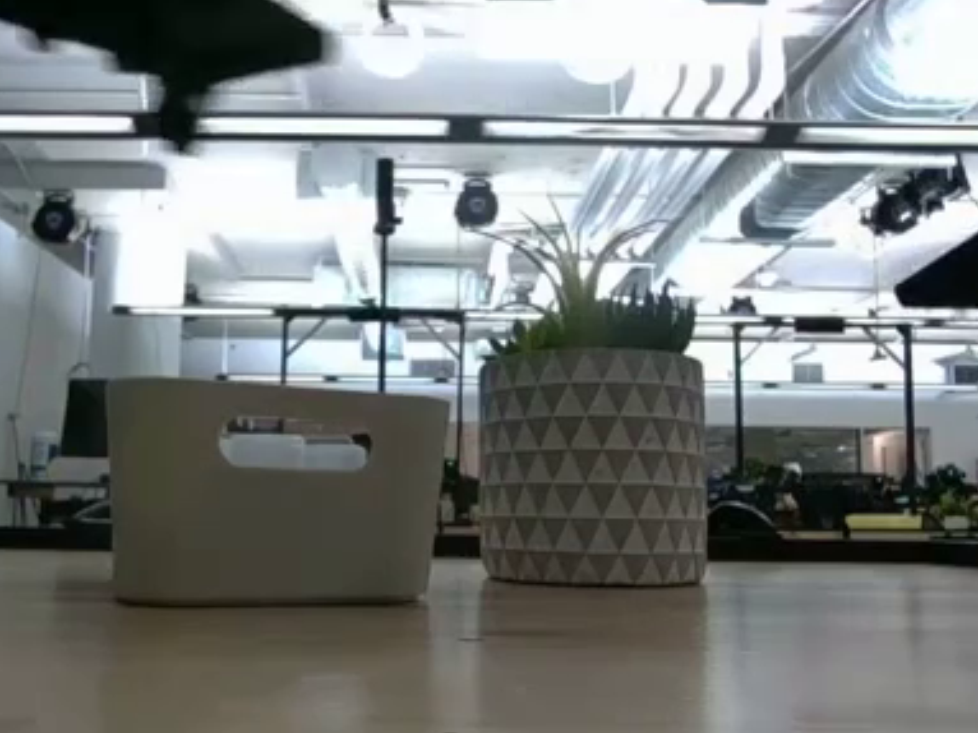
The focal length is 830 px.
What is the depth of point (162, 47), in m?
0.407
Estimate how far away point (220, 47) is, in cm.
38.6
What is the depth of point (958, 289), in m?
0.443
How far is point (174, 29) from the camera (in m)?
0.373
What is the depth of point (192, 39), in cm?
38.0
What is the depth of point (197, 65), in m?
0.402
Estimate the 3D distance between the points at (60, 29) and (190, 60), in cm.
6.2
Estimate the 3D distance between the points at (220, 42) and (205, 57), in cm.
2.3
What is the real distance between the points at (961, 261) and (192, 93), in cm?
41.0
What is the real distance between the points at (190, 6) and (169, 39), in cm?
1.8
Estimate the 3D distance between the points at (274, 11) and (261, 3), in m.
0.006
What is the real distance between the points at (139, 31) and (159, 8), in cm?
6.6
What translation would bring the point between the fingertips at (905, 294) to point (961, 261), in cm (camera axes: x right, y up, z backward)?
1.6, 1.4, 2.5
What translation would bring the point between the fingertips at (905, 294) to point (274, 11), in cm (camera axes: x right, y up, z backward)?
-34.0, 11.7, 8.2
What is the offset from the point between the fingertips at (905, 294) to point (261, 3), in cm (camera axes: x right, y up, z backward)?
-34.5, 12.0, 8.4
